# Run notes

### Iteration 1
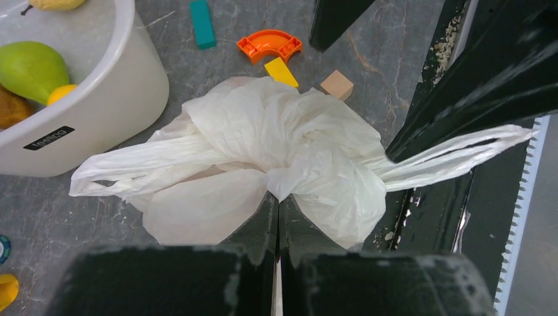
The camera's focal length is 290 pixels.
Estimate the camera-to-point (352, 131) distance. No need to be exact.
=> 0.16 m.

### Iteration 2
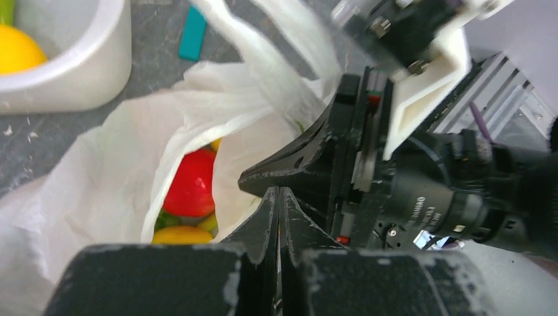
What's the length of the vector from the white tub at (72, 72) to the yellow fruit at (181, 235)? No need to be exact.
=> 0.19 m.
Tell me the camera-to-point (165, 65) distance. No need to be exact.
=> 0.38 m.
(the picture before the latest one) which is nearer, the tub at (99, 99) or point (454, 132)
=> Point (454, 132).
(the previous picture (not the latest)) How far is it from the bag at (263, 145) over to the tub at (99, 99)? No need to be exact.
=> 0.20 m.

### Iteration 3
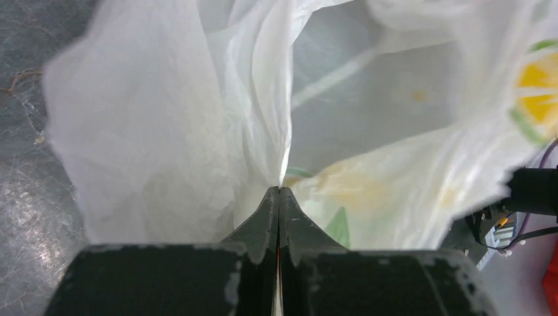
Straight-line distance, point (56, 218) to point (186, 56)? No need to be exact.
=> 0.11 m.
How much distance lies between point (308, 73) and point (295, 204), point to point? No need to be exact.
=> 0.13 m.
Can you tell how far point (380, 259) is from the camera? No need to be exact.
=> 0.03 m.
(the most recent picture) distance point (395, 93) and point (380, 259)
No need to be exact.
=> 0.24 m.
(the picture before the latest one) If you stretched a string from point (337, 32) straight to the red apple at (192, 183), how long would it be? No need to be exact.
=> 0.31 m.

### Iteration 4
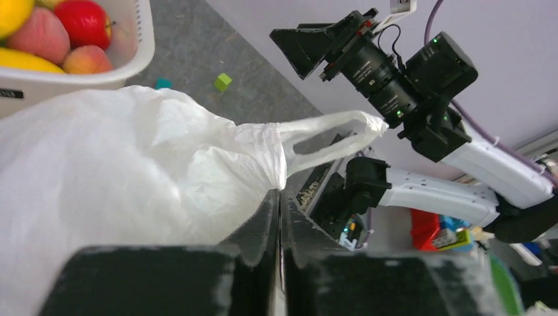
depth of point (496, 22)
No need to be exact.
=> 0.55 m.
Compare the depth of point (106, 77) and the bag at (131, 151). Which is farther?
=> Point (106, 77).
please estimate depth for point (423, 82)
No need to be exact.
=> 0.35 m.
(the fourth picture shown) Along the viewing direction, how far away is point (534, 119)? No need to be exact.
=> 0.62 m.
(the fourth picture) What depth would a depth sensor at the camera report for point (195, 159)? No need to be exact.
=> 0.15 m.
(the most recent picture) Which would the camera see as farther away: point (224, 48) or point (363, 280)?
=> Point (224, 48).
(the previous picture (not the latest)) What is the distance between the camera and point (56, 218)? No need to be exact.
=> 0.14 m.
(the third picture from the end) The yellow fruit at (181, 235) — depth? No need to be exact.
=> 0.32 m.
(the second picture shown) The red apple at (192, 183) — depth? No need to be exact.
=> 0.29 m.
